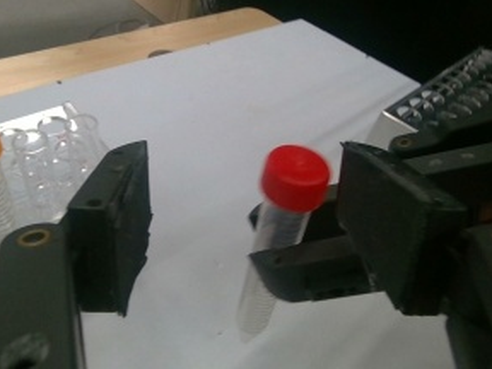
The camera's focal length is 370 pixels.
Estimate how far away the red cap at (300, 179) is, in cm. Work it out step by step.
Physical span ≈ 1.9 cm
Edges: (263, 170), (326, 186)
Apparent span = √((326 - 263)² + (186 - 170)²) = 65 px
Distance from the camera = focal length × physical span / apparent span = 370 × 1.9 / 65 = 10.8 cm
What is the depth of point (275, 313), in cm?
23.3
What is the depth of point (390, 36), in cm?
100.4
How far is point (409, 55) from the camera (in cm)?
97.6
